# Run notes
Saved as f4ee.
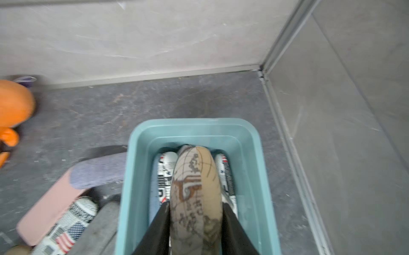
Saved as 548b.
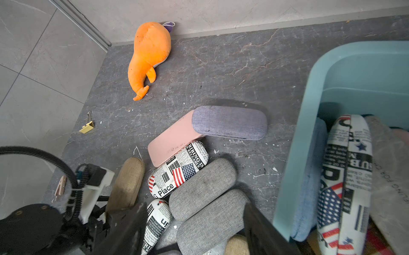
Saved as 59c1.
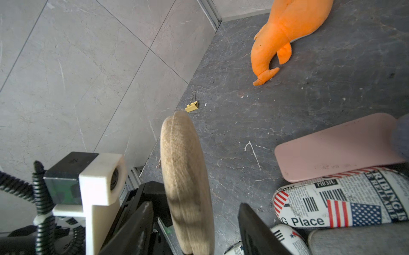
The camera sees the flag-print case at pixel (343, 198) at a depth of 200 millimeters.
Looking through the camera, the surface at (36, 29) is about 356 millimeters away.
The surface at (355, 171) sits 206 millimeters from the camera.
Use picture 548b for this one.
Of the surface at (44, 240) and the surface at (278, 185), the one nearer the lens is the surface at (44, 240).
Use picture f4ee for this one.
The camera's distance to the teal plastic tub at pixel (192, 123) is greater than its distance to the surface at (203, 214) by 187 millimeters.
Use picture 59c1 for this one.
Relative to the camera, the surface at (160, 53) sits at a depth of 559 millimeters.
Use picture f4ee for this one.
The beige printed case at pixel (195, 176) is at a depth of 76 millimeters.
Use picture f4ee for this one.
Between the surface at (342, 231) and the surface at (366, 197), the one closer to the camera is the surface at (366, 197).
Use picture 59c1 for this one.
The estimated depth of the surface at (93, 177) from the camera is 101 millimeters.
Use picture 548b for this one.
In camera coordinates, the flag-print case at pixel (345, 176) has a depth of 148 millimeters.
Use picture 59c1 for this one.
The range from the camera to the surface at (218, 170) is 384 millimeters.
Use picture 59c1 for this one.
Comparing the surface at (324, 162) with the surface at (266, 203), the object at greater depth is the surface at (266, 203).
